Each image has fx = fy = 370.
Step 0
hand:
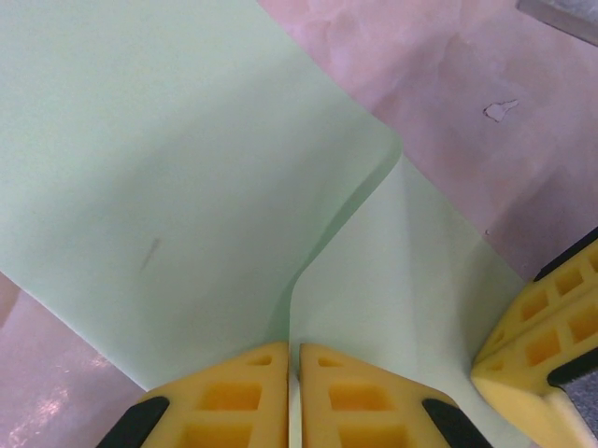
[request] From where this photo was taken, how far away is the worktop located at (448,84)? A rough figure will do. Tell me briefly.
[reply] 13cm or so.
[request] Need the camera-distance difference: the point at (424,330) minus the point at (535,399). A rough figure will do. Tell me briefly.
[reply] by 3cm
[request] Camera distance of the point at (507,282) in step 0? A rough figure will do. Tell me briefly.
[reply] Around 12cm.
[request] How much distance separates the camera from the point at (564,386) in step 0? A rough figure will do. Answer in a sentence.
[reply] It's roughly 8cm from the lens.
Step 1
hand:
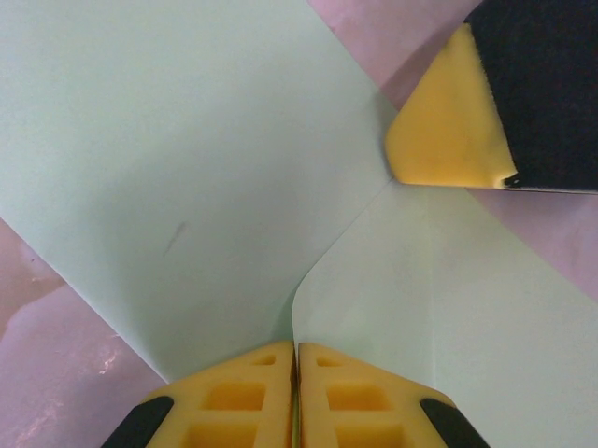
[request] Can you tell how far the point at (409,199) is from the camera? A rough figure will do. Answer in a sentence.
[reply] The point at (409,199) sits about 11cm away.
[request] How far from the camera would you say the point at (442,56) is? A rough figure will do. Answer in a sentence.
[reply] The camera is 8cm from the point at (442,56).
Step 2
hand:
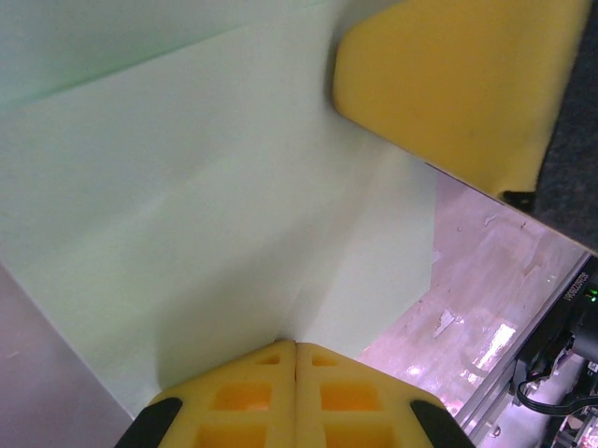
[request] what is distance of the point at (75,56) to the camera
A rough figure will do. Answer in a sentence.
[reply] I'd estimate 5cm.
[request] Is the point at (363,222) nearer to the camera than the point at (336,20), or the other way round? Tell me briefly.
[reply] the point at (336,20)
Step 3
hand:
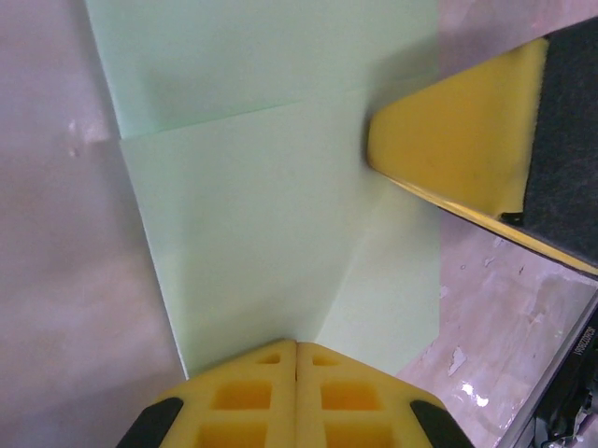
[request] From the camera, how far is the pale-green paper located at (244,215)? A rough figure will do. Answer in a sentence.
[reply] I'd say 8cm.
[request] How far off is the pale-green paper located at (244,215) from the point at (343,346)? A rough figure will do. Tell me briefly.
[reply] Best guess: 5cm.
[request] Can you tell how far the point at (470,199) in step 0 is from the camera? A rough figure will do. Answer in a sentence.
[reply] I'd estimate 12cm.
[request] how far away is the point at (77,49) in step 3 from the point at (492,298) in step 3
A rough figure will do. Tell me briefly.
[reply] About 19cm, straight-line.
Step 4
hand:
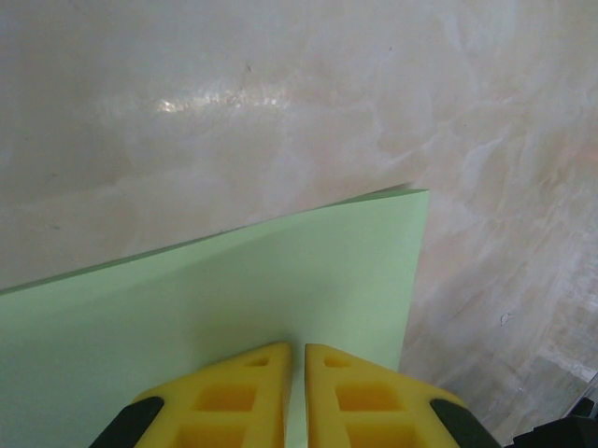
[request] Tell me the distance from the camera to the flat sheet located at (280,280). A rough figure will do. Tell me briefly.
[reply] About 8cm from the camera.
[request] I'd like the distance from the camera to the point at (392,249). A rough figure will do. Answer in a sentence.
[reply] It's about 10cm away.
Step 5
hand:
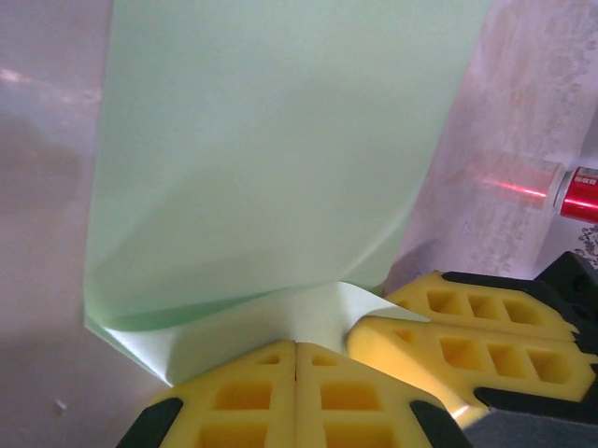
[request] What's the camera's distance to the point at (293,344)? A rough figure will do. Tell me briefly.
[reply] 9cm or so.
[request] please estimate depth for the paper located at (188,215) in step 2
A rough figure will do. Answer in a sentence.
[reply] It's about 6cm away.
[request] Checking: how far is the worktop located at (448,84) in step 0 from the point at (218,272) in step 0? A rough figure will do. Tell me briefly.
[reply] Estimated: 10cm.
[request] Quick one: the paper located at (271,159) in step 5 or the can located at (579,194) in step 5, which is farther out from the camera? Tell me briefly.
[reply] The can, by depth.
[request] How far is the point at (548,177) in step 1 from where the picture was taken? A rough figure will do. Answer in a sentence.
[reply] It's roughly 7cm from the lens.
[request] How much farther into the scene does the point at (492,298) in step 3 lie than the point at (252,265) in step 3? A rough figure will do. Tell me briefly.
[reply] Around 10cm, I think.
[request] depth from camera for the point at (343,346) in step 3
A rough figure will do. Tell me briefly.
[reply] Maybe 11cm.
